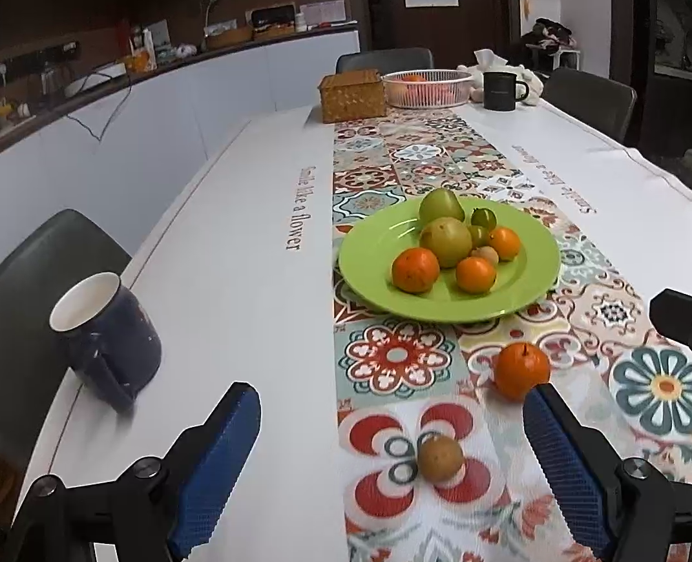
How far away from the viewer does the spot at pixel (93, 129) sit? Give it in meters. The distance from the camera to the spot at pixel (93, 129) is 1.018 m.
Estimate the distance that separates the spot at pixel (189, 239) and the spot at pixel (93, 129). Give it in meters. The spot at pixel (189, 239) and the spot at pixel (93, 129) sit about 0.879 m from each other.
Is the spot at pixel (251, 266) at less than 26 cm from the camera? No.
